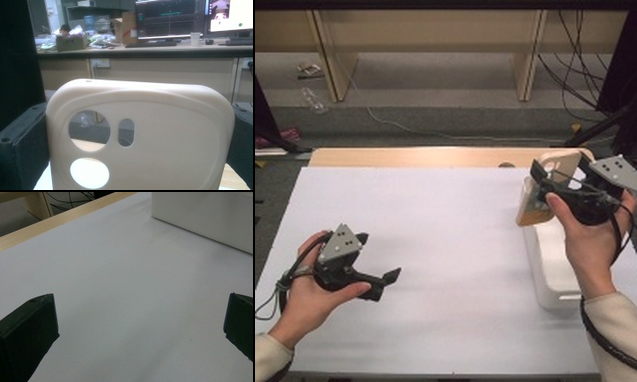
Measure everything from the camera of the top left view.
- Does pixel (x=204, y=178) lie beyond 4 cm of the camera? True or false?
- True
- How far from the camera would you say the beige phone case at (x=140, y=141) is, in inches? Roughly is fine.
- Depth: 3 in.
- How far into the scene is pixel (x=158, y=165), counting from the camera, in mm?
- About 84 mm.
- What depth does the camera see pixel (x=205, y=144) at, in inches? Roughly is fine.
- Somewhere near 3 in.
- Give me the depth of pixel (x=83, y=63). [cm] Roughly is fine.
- Maybe 179 cm.
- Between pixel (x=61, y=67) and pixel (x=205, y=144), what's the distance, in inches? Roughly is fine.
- I get 77 in.
